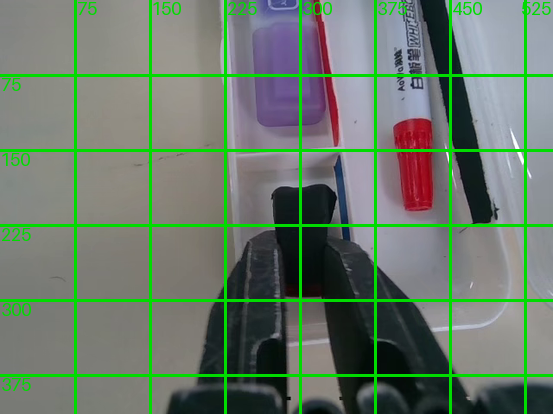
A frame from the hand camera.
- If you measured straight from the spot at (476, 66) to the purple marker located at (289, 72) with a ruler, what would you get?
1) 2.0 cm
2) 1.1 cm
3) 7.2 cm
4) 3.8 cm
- 3
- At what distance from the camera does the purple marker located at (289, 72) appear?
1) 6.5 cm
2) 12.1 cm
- 2
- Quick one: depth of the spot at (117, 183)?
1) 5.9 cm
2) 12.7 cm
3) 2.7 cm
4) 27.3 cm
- 2
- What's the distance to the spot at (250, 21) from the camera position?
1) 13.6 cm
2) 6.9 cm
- 1
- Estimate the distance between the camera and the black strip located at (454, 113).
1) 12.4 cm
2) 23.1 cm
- 1
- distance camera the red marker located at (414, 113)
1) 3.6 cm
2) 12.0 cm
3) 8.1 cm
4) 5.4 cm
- 2
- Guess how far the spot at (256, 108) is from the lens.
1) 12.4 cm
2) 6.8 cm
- 1
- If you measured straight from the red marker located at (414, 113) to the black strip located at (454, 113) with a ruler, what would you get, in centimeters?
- 1.7 cm
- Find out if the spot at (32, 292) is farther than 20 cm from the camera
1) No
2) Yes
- 1
